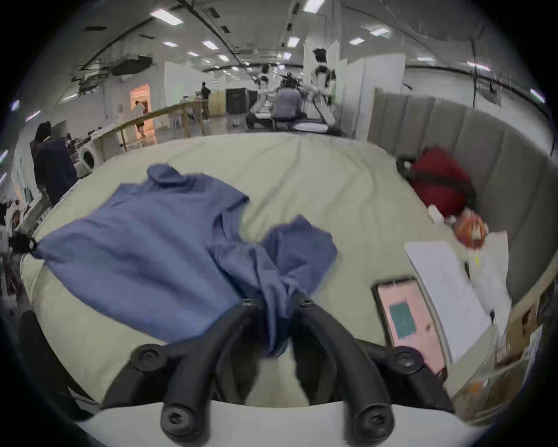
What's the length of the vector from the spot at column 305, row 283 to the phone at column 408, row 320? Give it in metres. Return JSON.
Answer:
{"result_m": 0.139}
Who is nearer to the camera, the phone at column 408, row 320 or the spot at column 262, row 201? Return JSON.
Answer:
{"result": "phone at column 408, row 320"}
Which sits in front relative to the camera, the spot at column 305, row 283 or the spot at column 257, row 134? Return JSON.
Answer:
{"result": "spot at column 305, row 283"}
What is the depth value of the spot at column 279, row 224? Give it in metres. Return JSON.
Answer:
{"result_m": 0.261}
